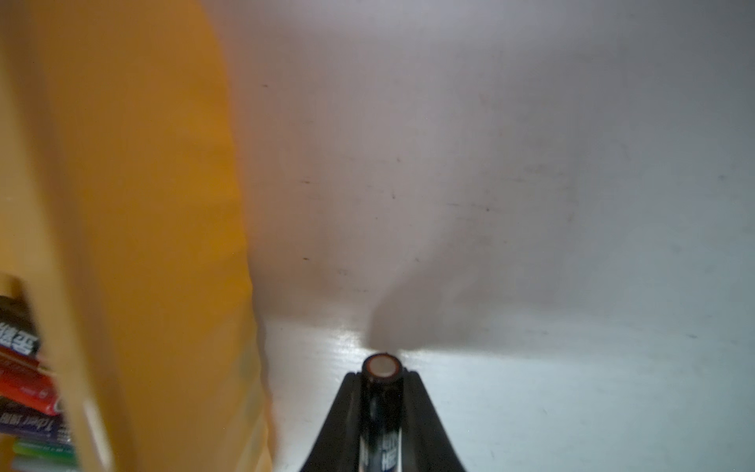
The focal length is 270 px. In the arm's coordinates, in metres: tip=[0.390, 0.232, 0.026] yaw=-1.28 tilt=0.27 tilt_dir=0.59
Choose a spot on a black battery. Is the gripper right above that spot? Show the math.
Black battery: at (381, 367)
Spot straight below the gripper: (377, 385)
Offset right in the picture ≈ 0.002 m
Offset up in the picture ≈ 0.014 m
Picture right, in the arm's axes = (cos(yaw), sin(yaw)) = (cos(-1.28), sin(-1.28)) = (0.287, -0.958)
Picture up, in the arm's axes = (-sin(yaw), cos(yaw)) = (0.958, 0.287)
Move = offset right · picture right + offset up · picture up = 0.002 · (0.287, -0.958) + 0.014 · (0.958, 0.287) = (0.014, 0.002) m
Target = tip + move = (0.390, 0.232) + (0.014, 0.002) = (0.404, 0.234) m
Length of the move = √(0.014² + 0.002²) = 0.014 m
Lined up (within 0.02 m)? 0.014 < 0.02, so yes
